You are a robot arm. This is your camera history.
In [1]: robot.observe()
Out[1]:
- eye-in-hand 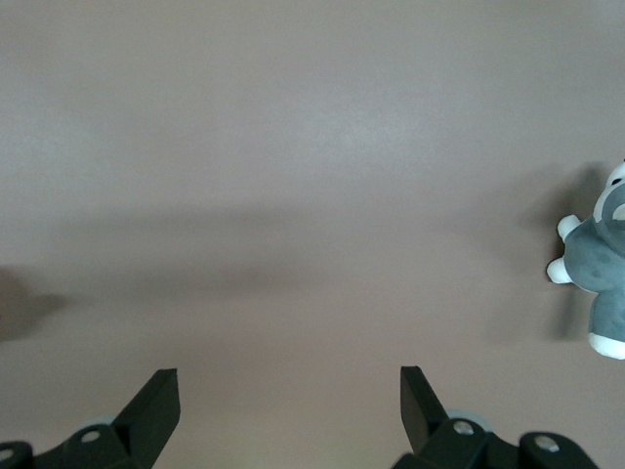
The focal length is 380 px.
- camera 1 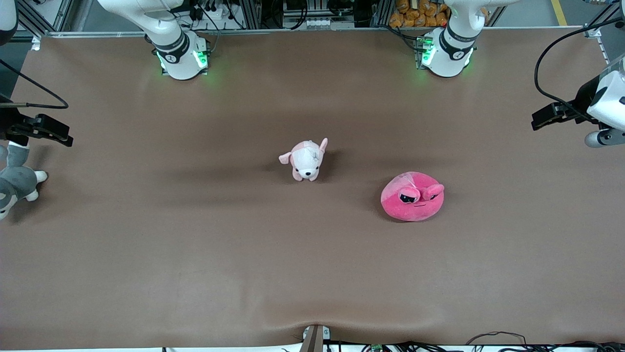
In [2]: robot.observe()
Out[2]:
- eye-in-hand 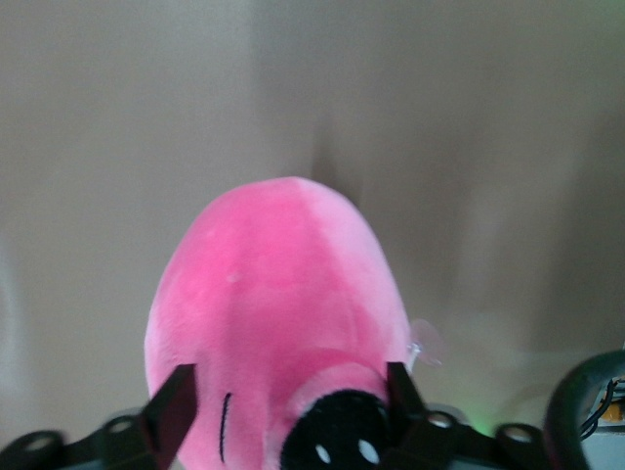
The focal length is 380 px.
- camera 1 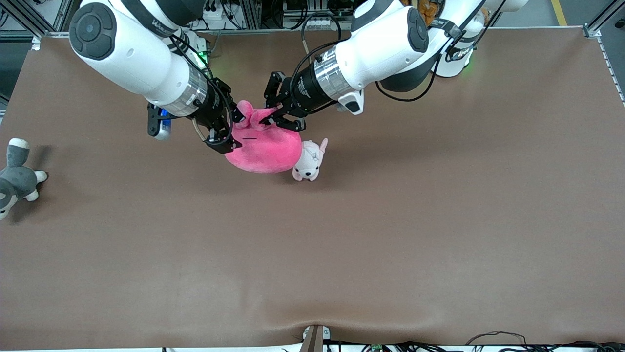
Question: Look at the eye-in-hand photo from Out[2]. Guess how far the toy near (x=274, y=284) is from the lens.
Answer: About 16.4 cm.

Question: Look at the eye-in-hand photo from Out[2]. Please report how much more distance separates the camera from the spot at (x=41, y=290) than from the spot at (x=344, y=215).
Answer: Roughly 34.1 cm.

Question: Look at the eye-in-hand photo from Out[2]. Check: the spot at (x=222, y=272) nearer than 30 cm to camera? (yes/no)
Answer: yes

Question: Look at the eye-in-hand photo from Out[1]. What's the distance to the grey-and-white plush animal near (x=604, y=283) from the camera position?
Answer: 53.0 cm from the camera.

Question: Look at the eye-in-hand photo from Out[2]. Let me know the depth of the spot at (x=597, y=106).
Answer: It's 54.3 cm away.

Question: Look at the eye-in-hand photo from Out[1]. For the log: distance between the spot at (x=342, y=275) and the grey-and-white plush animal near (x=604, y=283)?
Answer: ~37.4 cm

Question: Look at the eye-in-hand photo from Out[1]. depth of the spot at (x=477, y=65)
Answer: Somewhere near 55.2 cm.

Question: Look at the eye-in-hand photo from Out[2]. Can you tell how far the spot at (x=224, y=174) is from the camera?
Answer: It's about 51.6 cm away.

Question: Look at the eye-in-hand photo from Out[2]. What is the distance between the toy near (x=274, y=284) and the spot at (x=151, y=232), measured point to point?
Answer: Roughly 42.8 cm in a straight line.

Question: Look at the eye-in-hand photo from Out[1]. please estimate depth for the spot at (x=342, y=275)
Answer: It's about 60.3 cm away.

